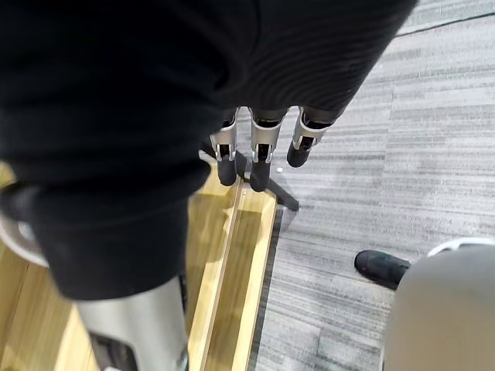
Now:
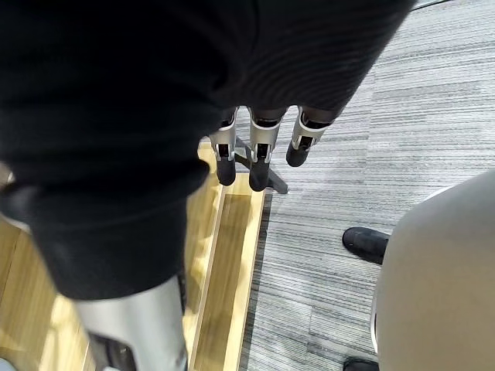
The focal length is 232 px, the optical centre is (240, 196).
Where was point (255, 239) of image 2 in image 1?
[265, 256]
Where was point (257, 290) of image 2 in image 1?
[264, 307]
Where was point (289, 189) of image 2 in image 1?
[300, 206]
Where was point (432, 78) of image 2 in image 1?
[454, 99]
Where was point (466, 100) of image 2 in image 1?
[489, 124]
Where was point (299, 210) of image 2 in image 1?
[310, 228]
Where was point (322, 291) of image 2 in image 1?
[331, 313]
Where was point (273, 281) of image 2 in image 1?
[281, 299]
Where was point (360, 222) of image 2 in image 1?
[374, 245]
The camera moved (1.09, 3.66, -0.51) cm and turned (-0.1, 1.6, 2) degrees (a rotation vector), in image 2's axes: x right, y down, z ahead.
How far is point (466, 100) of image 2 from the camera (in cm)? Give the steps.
In image 1: (489, 124)
Lens distortion: too large to triangulate
Depth by eye ≈ 47.5 cm
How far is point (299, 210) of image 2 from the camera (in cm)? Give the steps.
In image 1: (310, 228)
Lens distortion: small
Without the rotation = (310, 228) rotated by (0.1, -1.6, -2) degrees = (304, 225)
Parallax in y = 225 − 210 = 15 px
Pixels from centre = 225 − 196 = 29 px
Depth = (focal length × move down − pixels from centre × move ahead) / parallax = (232 × 3.66 − 29 × (-0.51)) / 15 = (849.12 − (-14.79)) / 15 = 863.91 / 15 = 57.6 cm
